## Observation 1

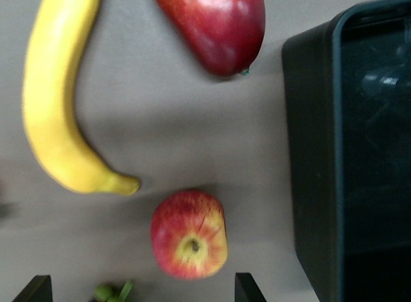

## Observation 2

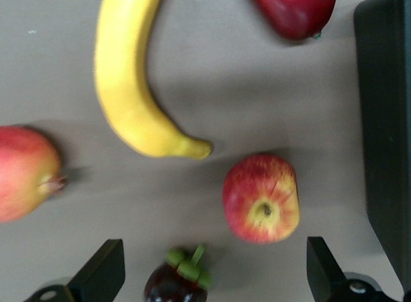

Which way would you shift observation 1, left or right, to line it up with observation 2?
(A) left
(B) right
B
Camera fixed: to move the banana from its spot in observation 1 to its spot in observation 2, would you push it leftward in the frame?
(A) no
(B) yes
A
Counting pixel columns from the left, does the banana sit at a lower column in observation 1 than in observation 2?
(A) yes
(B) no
A
